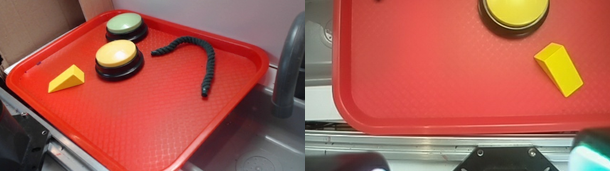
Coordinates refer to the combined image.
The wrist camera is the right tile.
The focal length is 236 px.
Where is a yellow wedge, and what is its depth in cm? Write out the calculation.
Location: (560, 69)
Edges: (545, 48), (577, 89)
Apparent size = √((577 - 545)² + (89 - 48)²) = 52 px
Physical size ≈ 6.5 cm
Depth = focal length · physical size / apparent size = 236 · 6.5 / 52 = 29.5 cm
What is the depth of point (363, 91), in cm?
29.1
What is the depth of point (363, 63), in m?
0.292
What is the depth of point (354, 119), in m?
0.280
